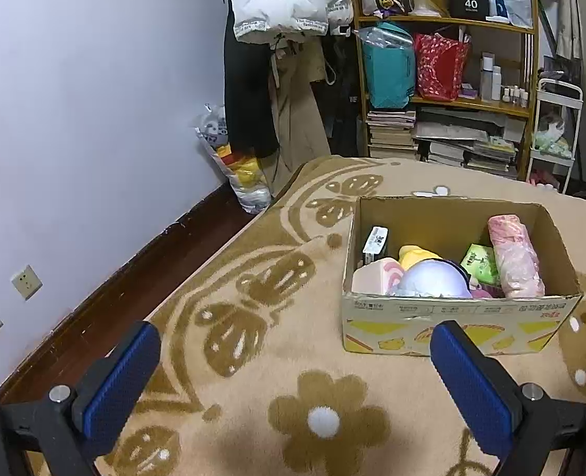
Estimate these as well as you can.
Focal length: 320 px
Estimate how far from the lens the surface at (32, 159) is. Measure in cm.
69.8

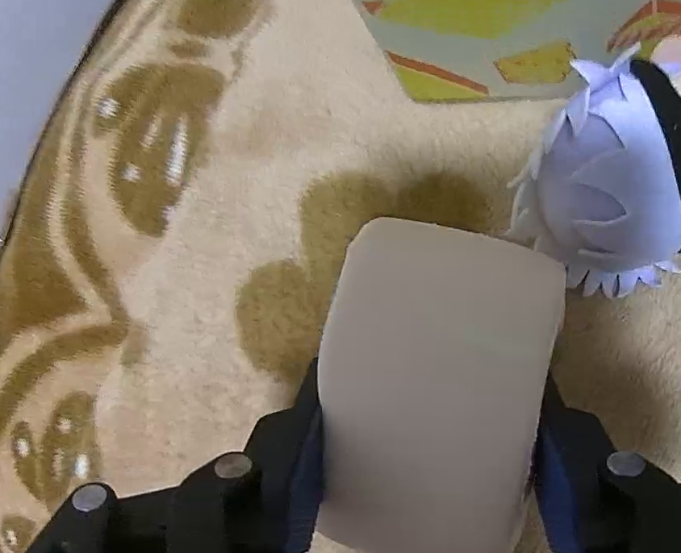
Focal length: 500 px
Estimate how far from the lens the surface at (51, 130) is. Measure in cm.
30.2

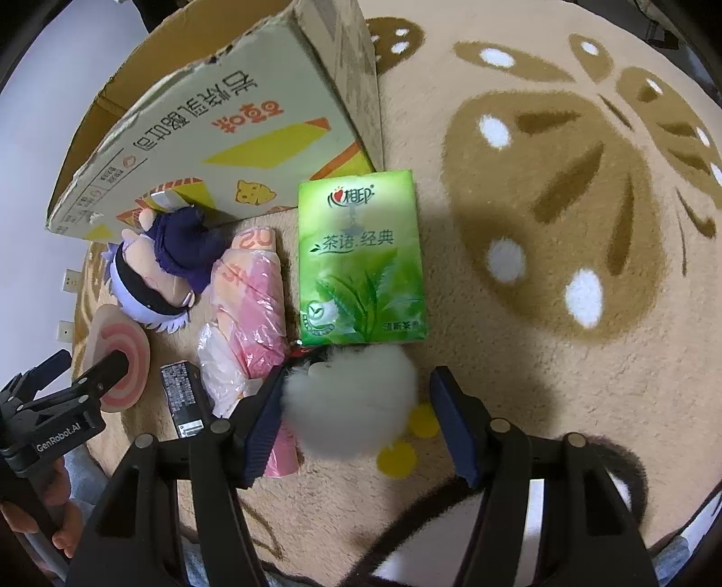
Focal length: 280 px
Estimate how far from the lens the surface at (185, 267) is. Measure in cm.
13.8

